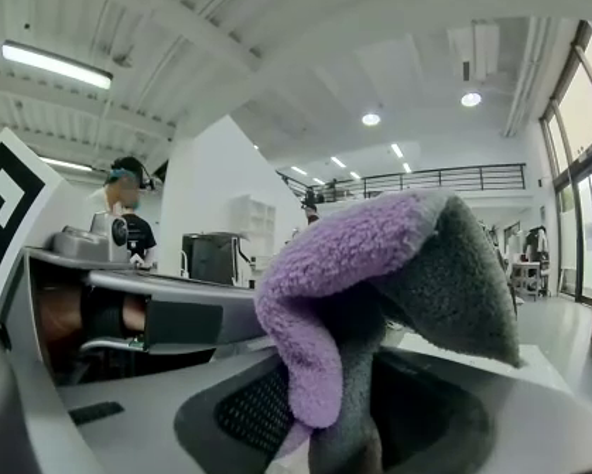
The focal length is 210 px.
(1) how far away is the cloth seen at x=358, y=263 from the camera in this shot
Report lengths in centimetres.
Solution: 5.6 centimetres.
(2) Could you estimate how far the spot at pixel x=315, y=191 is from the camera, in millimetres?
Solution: 6796 millimetres.
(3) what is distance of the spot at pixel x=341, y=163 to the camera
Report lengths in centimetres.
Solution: 637.9 centimetres.
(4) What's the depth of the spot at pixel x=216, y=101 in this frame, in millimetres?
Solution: 2109 millimetres.
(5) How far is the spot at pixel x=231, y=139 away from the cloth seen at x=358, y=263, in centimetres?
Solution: 447.6 centimetres.
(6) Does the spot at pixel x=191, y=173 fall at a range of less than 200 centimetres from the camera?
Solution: No.
